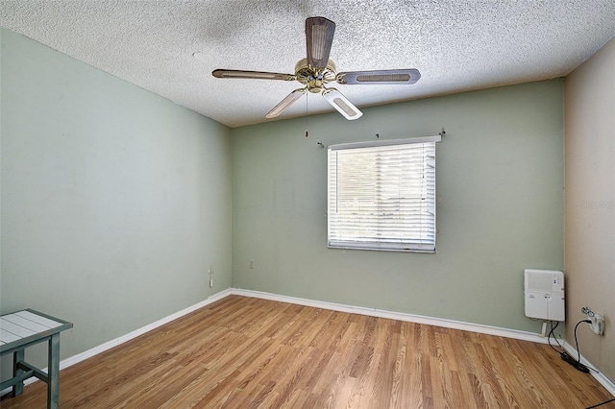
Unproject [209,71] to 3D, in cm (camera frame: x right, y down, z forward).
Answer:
(-87, -117, 227)

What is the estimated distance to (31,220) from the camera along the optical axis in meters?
1.82

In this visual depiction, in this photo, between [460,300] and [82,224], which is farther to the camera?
[460,300]

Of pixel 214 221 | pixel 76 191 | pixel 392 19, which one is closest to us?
pixel 392 19

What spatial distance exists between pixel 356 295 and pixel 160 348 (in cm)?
204

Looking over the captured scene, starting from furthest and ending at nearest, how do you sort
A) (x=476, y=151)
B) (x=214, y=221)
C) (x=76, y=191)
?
(x=214, y=221) > (x=476, y=151) > (x=76, y=191)

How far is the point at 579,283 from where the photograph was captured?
2098 millimetres

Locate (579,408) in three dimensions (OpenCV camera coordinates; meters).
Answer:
(1.67, 1.25, 1.59)

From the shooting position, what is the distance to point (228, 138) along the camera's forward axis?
3.80 meters

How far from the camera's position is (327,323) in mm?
2799

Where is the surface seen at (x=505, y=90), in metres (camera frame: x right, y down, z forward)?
(1.92, -1.10, 2.50)

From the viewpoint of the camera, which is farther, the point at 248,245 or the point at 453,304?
the point at 248,245

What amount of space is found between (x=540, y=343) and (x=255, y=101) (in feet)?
12.0

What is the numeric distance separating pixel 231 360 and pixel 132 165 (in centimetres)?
200

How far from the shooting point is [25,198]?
1.80m

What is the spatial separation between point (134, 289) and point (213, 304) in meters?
1.06

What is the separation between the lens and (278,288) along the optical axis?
348 cm

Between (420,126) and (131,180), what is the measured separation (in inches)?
118

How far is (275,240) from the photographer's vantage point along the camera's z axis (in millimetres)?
3531

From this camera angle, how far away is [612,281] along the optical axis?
1.75 metres

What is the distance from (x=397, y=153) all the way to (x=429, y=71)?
0.87 m

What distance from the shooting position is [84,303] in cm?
210

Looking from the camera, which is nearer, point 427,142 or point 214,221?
point 427,142
